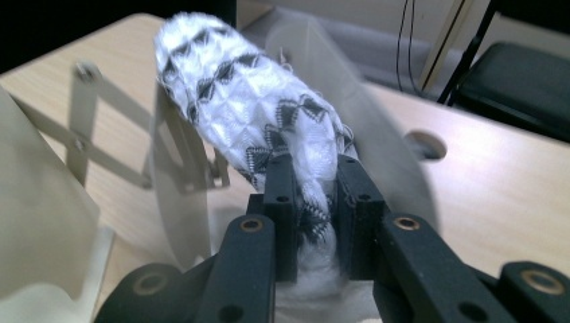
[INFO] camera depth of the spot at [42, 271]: 168 millimeters.
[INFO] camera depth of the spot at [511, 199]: 284 millimeters.
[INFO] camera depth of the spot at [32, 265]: 161 millimeters.
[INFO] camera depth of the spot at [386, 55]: 1477 millimeters.
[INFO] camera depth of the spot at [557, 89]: 788 millimeters.
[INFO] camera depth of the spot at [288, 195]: 77 millimeters.
